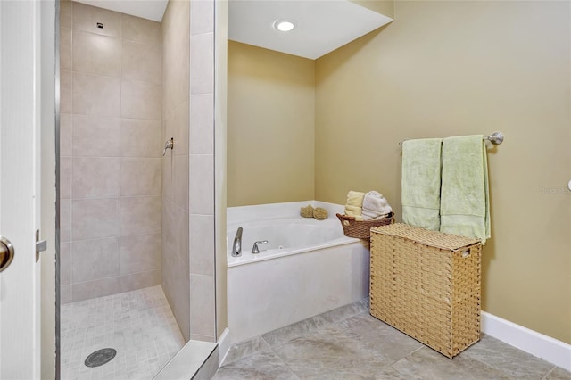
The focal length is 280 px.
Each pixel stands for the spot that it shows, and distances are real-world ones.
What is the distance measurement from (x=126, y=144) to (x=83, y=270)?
1.06 metres

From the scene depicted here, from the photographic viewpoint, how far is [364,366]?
4.84ft

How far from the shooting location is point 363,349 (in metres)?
1.61

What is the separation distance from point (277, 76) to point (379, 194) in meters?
1.62

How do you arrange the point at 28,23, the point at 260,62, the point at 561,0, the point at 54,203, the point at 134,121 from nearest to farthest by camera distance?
the point at 28,23
the point at 54,203
the point at 561,0
the point at 134,121
the point at 260,62

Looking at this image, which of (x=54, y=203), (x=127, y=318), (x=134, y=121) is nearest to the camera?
(x=54, y=203)

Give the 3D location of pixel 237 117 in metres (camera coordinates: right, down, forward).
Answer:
(-0.46, -0.71, 2.74)

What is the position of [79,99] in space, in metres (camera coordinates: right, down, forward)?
(-1.58, -0.70, 2.16)

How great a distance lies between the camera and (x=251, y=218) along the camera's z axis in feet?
9.35

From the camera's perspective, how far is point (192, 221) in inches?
58.1

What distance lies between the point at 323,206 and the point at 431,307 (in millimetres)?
1654

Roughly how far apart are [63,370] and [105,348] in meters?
0.20

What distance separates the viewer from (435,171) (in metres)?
1.89

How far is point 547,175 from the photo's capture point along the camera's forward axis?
1502 millimetres

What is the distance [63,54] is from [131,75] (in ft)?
1.47

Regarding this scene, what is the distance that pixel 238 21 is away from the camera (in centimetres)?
233

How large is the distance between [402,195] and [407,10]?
1425 millimetres

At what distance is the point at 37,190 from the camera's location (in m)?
0.50

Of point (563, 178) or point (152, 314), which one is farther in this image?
point (152, 314)

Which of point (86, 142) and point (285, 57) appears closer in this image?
point (86, 142)

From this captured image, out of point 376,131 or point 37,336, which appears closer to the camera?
point 37,336

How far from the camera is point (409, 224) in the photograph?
205 centimetres

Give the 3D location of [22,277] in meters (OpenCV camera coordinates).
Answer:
(-0.44, 0.15, 0.47)
